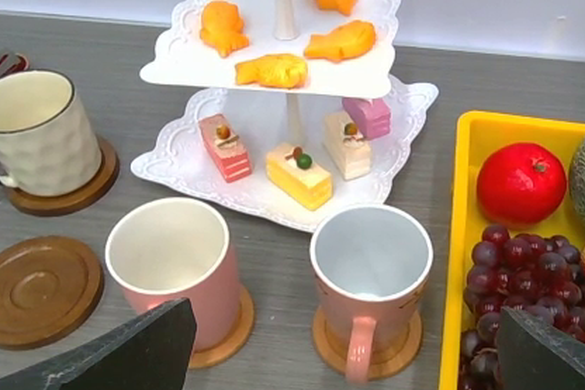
<question>Is the target, the white three-tier stand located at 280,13, left or right of where the fingers are?
A. left
B. right</question>
<answer>A. left</answer>
<question>Should the hand be moved left or right to match up with the yellow tray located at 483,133?
A. left
B. right</question>
<answer>B. right</answer>
<question>How far are you from the cream mug located at 35,137? Measure from the fingertips.
A. 15.8 cm
B. 9.6 cm
C. 42.6 cm
D. 25.9 cm</question>
<answer>C. 42.6 cm</answer>
<question>What is the projected distance from the fingertips to the white three-tier stand along the approach direction?
A. 22.4 cm
B. 36.2 cm</question>
<answer>B. 36.2 cm</answer>
<question>Need the left-right offset of the brown coaster located at 35,292 wrt the fingertips.
A. 26.6 cm to the right
B. 26.6 cm to the left</question>
<answer>B. 26.6 cm to the left</answer>
<question>Along the approach axis only, how far from the fingertips to the brown coaster located at 35,292?
A. 27.1 cm
B. 18.8 cm</question>
<answer>B. 18.8 cm</answer>
